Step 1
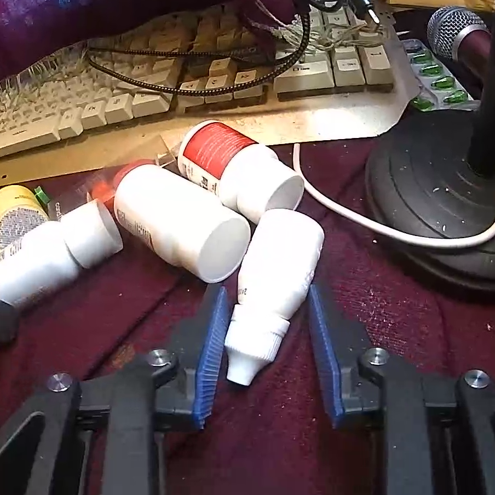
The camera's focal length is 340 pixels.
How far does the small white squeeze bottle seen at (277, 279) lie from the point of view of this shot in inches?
About 4.5 inches

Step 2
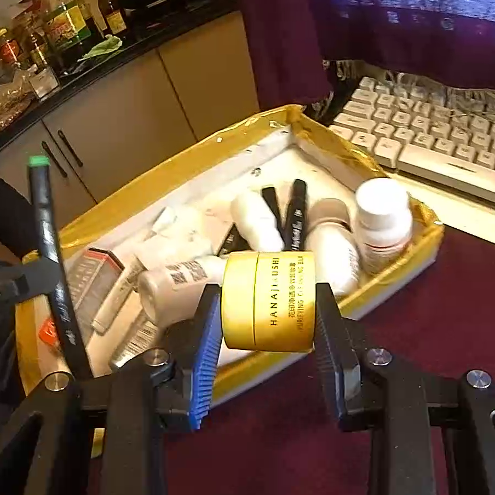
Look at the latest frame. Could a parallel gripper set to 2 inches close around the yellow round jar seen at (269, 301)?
Yep

